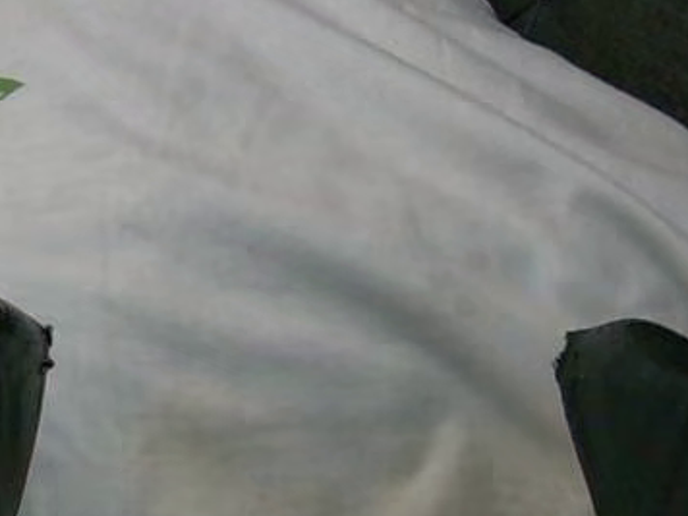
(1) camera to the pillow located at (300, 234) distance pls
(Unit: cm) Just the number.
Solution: 19.8
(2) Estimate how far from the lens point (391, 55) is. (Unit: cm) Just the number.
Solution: 24.9
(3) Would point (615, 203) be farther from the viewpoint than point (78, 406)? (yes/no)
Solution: Yes.
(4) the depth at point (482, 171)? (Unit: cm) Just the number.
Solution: 21.2
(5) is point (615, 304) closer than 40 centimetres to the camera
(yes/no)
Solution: Yes.
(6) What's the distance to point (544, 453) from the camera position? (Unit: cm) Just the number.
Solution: 18.5
